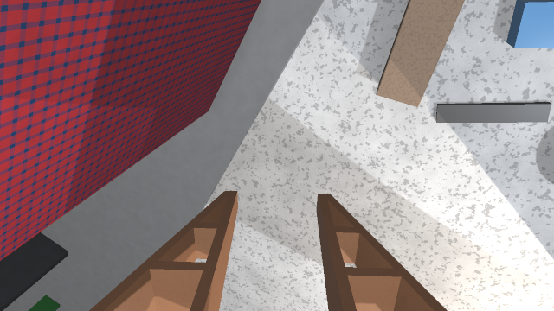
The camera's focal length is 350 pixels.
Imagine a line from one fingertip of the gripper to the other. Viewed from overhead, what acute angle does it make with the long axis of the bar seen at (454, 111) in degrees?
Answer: 9 degrees
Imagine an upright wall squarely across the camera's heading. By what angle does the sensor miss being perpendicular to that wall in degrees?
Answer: 33 degrees
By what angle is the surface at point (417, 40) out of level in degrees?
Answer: 0 degrees
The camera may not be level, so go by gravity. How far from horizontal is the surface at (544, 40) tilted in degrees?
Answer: 0 degrees
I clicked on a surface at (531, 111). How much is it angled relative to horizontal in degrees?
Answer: 0 degrees
